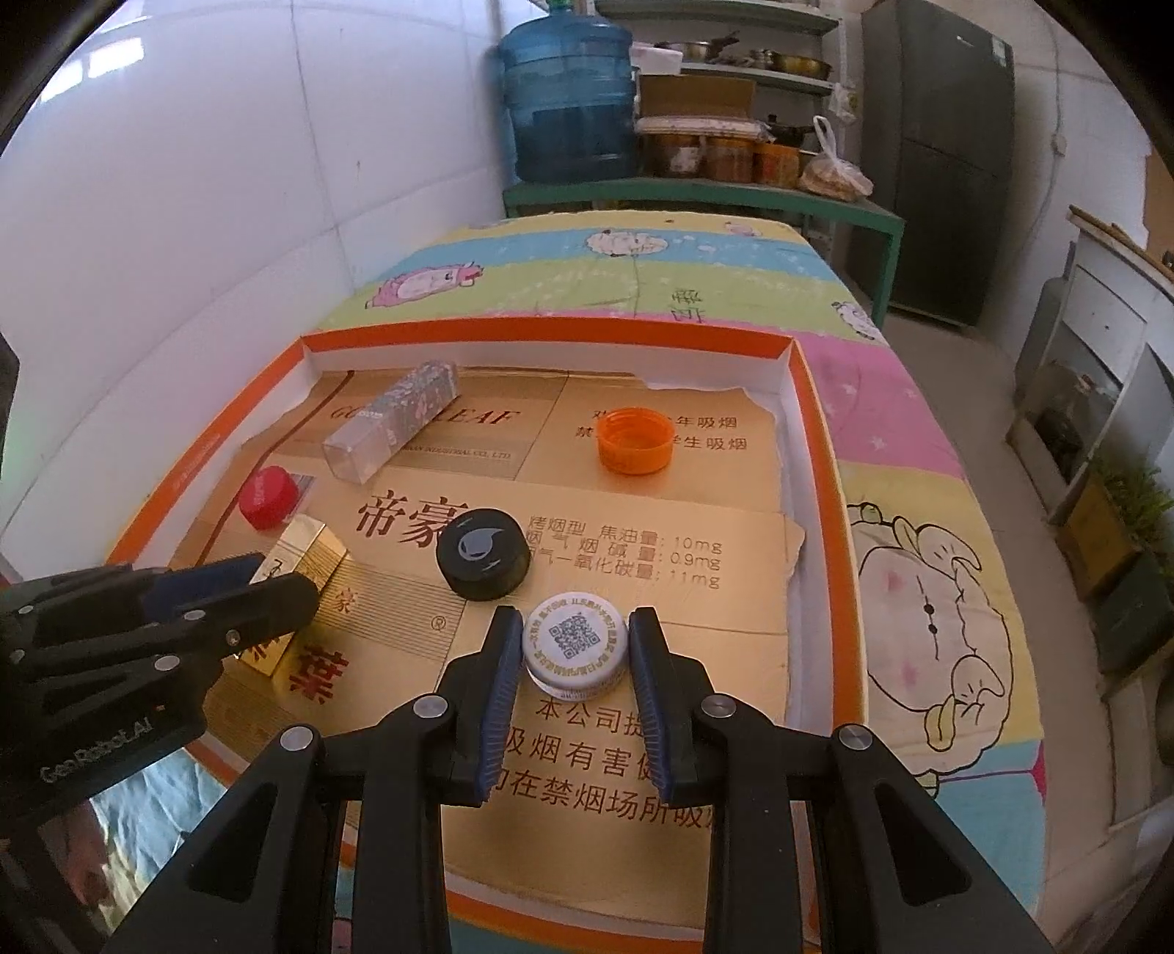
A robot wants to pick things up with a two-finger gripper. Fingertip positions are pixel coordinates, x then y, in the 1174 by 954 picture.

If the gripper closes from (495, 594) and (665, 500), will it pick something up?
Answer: No

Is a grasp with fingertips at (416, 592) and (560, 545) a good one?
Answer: Yes

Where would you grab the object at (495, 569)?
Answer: [[415, 591], [555, 531]]

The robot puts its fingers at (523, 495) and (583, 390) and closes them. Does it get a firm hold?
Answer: No

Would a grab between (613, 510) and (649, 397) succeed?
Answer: Yes

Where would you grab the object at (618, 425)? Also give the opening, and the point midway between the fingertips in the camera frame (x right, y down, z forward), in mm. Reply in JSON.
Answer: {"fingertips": [[571, 445], [701, 447]], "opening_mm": 52, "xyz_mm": [23, -23, 179]}

